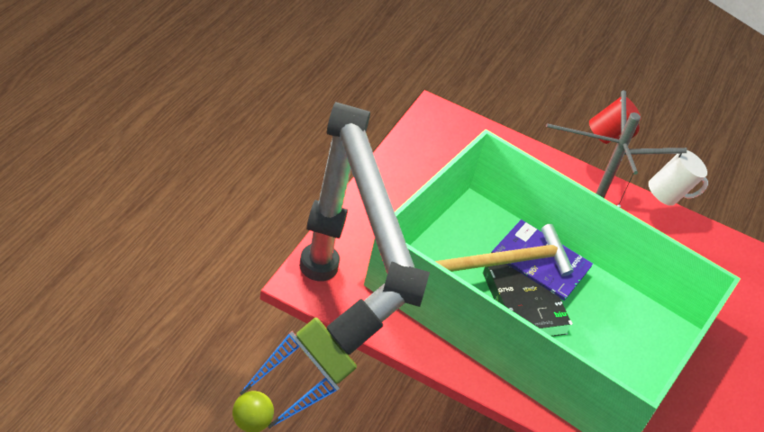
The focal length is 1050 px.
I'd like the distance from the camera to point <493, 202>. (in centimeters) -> 232 cm
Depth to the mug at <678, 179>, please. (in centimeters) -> 221 cm
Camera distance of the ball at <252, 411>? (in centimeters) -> 166 cm
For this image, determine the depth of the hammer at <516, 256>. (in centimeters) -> 210 cm
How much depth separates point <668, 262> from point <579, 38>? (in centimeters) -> 187 cm
